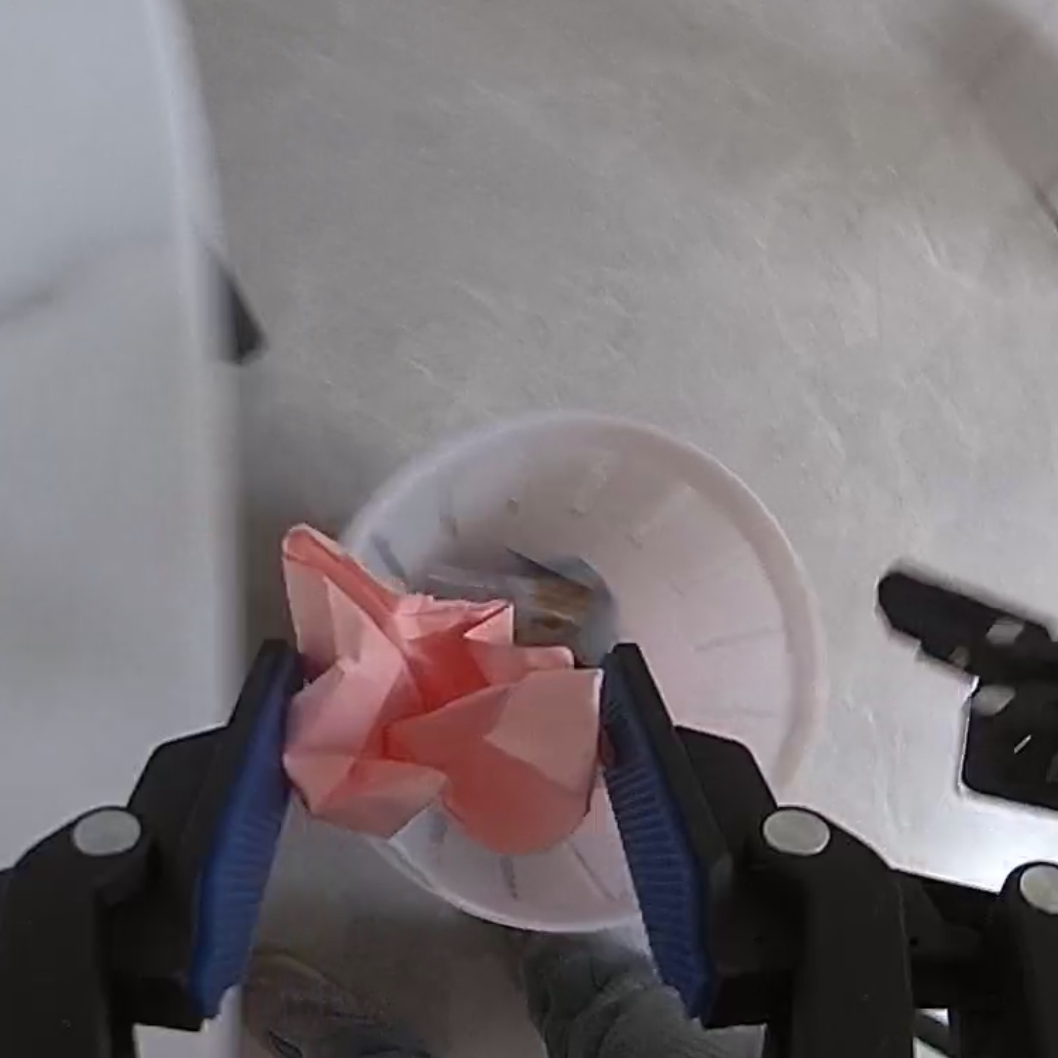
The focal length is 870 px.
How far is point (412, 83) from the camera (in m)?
1.095
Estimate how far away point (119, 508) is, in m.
0.194
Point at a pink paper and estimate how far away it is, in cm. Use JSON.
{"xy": [426, 703], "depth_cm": 11.4}
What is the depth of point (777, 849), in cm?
7.3
